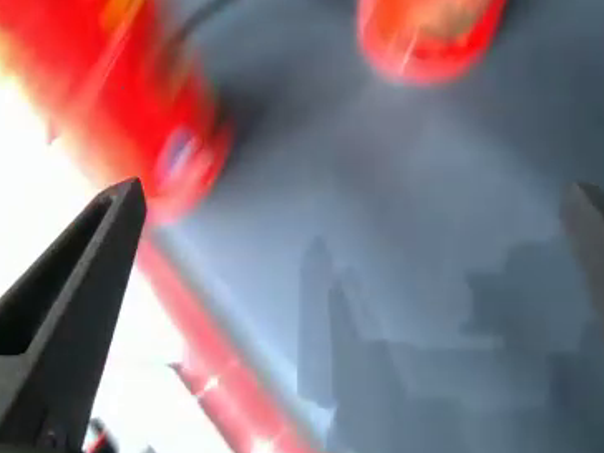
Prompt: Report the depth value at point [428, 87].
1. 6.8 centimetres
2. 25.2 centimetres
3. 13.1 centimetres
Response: 2.

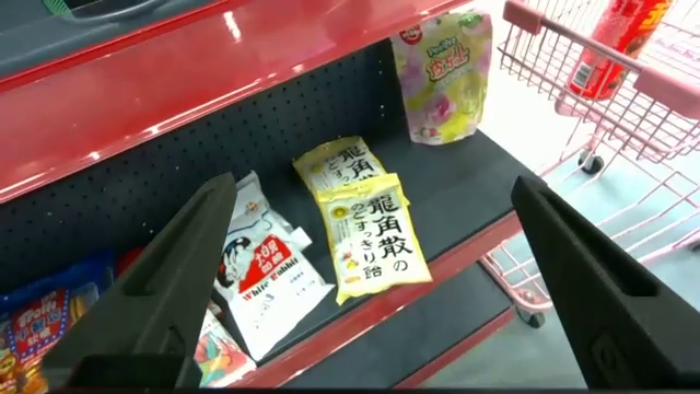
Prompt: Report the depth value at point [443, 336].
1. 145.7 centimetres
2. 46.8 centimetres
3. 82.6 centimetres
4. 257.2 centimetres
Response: 3.

